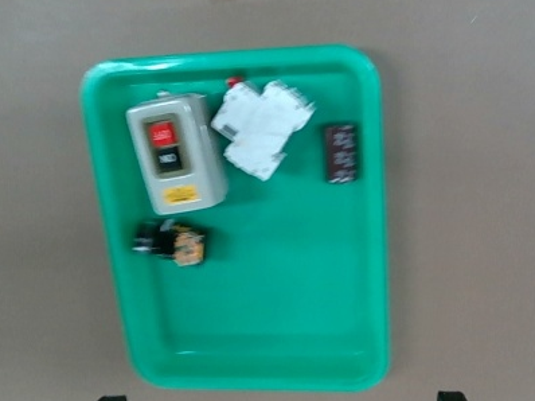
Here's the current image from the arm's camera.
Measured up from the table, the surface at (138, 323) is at 25 millimeters.
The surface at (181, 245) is 28 millimeters above the table.
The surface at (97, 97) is 26 millimeters above the table.
